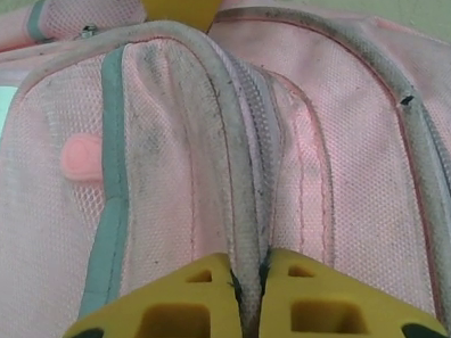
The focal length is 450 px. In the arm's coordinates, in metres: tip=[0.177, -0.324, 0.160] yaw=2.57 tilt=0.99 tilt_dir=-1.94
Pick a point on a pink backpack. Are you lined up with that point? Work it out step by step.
Pink backpack: pixel (91, 189)
Where the gripper would land if lowered straight down: (342, 322)
Error right in the image ≈ -0.048 m
Error up in the image ≈ 0.025 m
Image right, in the arm's axes = (cos(yaw), sin(yaw)) = (cos(2.57), sin(2.57)) = (-0.841, 0.541)
Image up, in the arm's axes = (-sin(yaw), cos(yaw)) = (-0.541, -0.841)
Move = error right * image right + error up * image up = -0.048 * (-0.841, 0.541) + 0.025 * (-0.541, -0.841) = (0.027, -0.047) m
New position = tip + move = (0.177, -0.324) + (0.027, -0.047) = (0.204, -0.371) m
Distance to move = sqrt(0.027^2 + (-0.047)^2) = 0.054 m
Lined up (within 0.02 m)? 0.054 >= 0.02, so no
